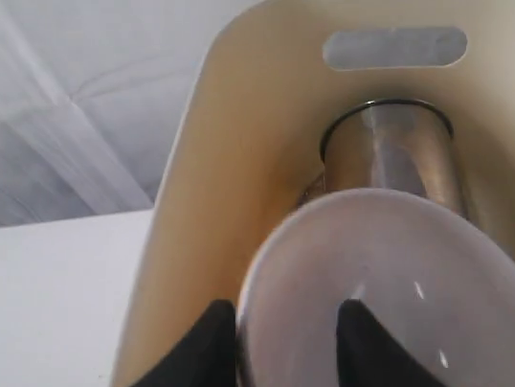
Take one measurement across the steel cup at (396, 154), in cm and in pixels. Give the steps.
Physical size ≈ 7.9 cm
Edges: (321, 147), (453, 160)
Size in pixels = sqrt((453 - 321)^2 + (160 - 147)^2) = 133 px
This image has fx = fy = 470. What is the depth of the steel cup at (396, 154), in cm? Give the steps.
Distance = focal length * physical size / size in pixels = 470 * 7.9 / 133 = 27.9 cm
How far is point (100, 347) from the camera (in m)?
0.31
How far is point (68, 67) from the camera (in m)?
0.34
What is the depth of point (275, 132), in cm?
28.1
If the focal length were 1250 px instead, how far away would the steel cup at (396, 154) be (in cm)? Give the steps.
Distance = focal length * physical size / size in pixels = 1250 * 7.9 / 133 = 74.2 cm
